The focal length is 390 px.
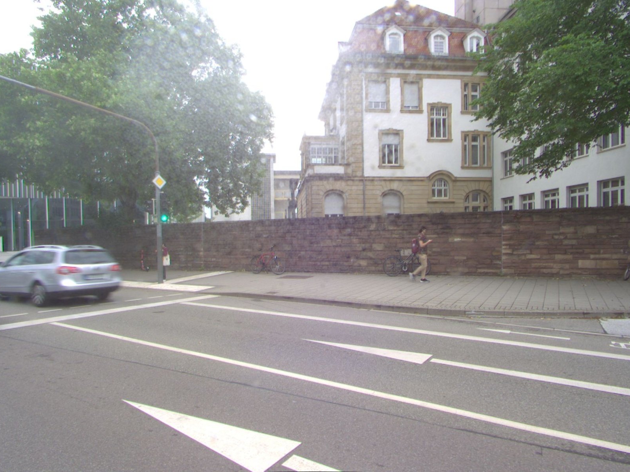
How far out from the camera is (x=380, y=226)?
49.8 feet

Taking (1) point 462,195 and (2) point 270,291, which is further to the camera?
(1) point 462,195

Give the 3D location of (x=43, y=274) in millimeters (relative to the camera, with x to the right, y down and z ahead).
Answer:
(-6654, 904, 9454)

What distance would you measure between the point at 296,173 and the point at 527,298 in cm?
5232

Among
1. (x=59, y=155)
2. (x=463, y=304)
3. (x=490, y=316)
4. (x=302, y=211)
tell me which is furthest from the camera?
(x=302, y=211)

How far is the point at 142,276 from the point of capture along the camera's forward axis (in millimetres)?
17341

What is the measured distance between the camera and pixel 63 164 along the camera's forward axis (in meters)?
17.3

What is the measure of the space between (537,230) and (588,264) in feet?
6.02

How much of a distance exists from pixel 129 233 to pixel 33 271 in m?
11.6

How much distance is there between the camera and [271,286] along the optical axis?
1259 cm

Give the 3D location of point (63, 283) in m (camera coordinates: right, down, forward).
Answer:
(-5.97, 1.07, 9.13)

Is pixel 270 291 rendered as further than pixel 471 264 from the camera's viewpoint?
No

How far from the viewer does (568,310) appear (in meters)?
8.17

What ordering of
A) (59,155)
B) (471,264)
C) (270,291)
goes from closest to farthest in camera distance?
(270,291), (471,264), (59,155)

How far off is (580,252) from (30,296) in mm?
16364

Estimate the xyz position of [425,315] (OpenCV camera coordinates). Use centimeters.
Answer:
(244, 169, 853)

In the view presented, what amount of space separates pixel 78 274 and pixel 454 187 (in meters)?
28.5

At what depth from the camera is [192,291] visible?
41.2 ft

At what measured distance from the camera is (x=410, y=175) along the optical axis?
3130 cm

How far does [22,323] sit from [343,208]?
82.7 feet

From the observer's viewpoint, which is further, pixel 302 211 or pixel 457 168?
pixel 302 211

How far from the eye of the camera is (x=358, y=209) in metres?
30.7

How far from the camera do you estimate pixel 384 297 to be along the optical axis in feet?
33.1
